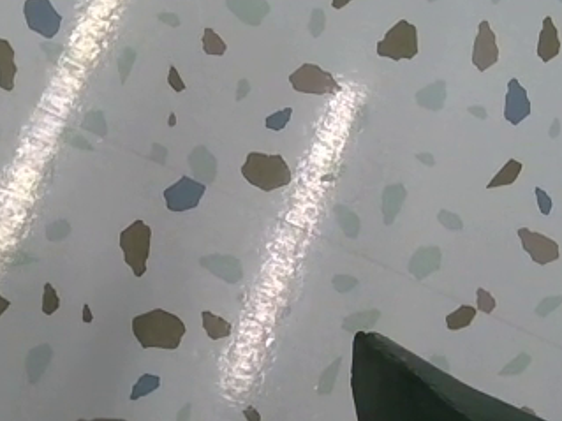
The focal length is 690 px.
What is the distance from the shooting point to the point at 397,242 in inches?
10.87

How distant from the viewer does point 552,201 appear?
30.1 cm

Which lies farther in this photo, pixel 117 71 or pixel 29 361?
pixel 117 71

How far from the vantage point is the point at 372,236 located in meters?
0.273

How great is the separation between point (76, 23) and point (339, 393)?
16.8 centimetres

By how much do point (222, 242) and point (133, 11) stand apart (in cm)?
9.1

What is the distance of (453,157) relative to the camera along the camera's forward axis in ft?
0.945

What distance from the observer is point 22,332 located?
0.225 m

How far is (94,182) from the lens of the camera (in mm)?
239

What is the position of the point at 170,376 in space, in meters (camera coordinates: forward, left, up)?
(0.241, 0.040, -0.059)

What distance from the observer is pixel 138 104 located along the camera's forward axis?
0.247 metres

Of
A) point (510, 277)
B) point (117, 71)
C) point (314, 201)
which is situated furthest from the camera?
point (510, 277)

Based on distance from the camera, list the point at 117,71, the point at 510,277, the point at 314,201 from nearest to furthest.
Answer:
the point at 117,71 → the point at 314,201 → the point at 510,277

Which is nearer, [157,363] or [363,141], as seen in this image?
[157,363]

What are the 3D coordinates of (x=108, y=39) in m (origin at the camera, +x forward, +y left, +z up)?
(0.246, 0.063, 0.062)

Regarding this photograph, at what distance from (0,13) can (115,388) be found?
139 mm

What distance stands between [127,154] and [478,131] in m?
0.144

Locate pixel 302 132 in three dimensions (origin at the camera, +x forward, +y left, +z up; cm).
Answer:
(26.7, -0.7, 2.9)

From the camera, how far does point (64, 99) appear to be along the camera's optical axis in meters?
0.238

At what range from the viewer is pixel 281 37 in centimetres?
26.8

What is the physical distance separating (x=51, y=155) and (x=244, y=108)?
0.074 m

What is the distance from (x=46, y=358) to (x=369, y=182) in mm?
138

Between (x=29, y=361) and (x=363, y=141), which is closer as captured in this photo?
(x=29, y=361)
